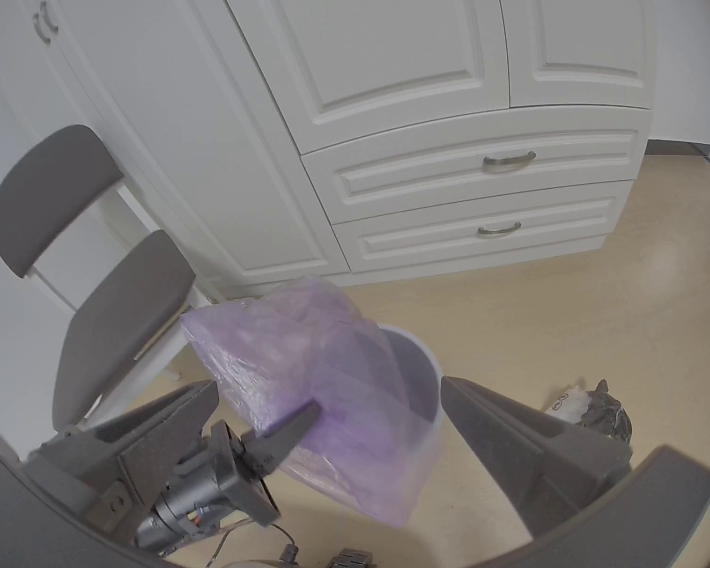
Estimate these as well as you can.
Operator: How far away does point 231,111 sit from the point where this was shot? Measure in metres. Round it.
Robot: Depth: 0.34 m.
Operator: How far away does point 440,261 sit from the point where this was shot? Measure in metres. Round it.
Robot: Depth: 0.66 m.
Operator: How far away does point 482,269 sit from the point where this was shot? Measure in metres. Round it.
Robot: Depth: 0.68 m.
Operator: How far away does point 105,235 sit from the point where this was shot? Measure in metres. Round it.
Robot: Depth: 0.59 m.
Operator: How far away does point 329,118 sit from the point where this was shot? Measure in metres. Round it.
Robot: Depth: 0.36 m.
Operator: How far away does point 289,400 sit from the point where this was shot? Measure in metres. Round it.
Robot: Depth: 0.19 m.
